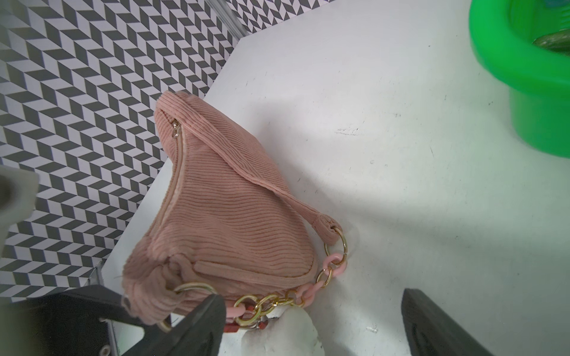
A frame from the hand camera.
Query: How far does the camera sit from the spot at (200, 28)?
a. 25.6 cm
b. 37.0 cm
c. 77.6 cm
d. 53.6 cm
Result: d
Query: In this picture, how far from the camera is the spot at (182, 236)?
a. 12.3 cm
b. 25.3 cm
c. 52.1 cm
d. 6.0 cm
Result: a
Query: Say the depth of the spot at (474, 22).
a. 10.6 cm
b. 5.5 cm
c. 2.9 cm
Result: a
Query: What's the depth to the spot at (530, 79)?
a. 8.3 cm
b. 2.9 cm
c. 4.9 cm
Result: a
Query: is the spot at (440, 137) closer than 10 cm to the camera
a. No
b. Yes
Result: a
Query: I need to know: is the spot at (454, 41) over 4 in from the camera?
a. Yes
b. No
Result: a
